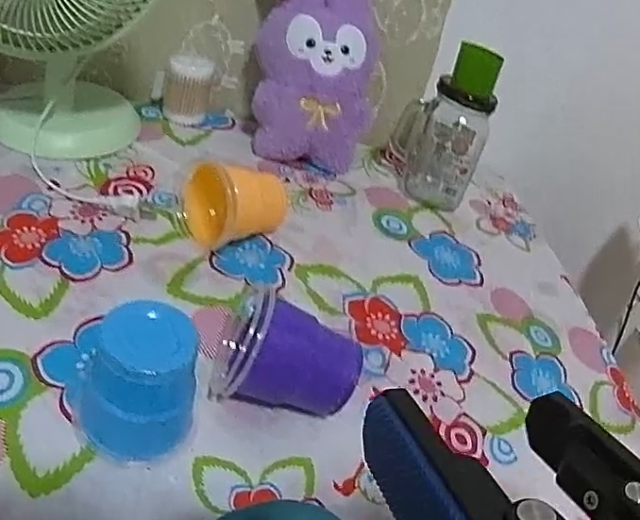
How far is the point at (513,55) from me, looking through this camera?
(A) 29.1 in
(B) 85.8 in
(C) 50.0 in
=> A
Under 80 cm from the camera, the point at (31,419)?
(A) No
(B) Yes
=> B
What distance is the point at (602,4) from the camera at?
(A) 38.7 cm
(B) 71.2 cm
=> B
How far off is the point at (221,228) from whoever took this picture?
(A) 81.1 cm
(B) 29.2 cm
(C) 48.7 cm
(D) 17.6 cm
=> C
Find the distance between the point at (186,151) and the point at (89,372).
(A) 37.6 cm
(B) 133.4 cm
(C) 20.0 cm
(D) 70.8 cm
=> A
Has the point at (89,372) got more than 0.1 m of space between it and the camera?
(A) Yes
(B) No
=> A
